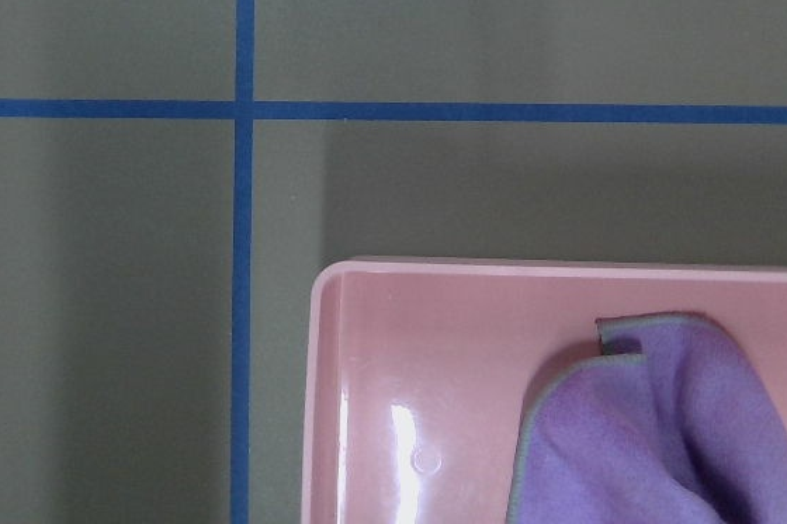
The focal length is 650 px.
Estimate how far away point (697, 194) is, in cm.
36.1
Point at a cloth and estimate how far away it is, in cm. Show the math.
Position in the image: (657, 431)
Endpoints: (526, 418), (779, 418)
Apparent size = 779 - 526 = 253 px
Physical size ≈ 12.2 cm
Distance from the camera = focal length * physical size / apparent size = 650 * 12.2 / 253 = 31.3 cm
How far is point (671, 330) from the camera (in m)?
0.35
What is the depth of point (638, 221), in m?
0.36
